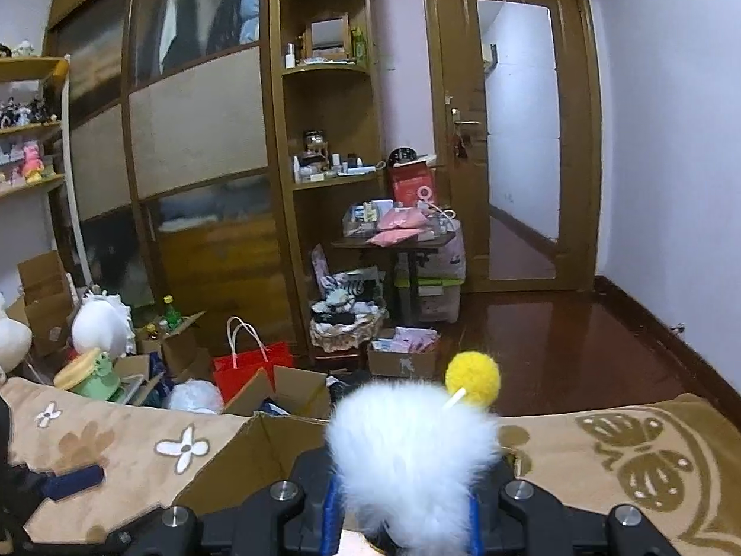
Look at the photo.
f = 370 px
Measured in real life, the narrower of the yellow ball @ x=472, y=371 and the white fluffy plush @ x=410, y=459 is the yellow ball.
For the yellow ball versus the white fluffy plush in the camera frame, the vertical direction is up.
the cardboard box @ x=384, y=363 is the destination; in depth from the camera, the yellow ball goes farther
